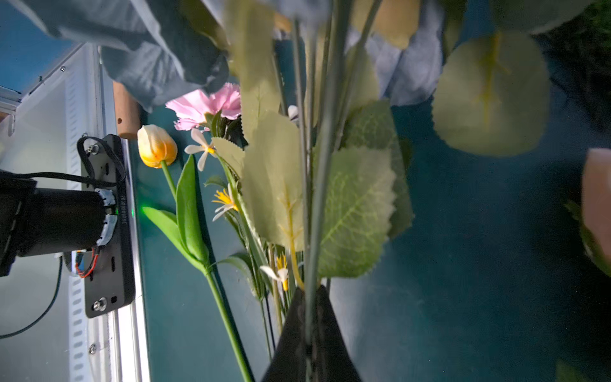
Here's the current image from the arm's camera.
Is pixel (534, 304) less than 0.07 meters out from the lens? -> No.
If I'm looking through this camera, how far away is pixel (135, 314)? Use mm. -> 229 millimeters.
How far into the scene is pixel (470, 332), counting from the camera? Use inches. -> 5.1 inches.
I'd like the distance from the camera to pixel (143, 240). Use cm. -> 24.1 centimeters.
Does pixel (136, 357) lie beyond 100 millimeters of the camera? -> Yes.
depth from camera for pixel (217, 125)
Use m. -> 0.173 meters.
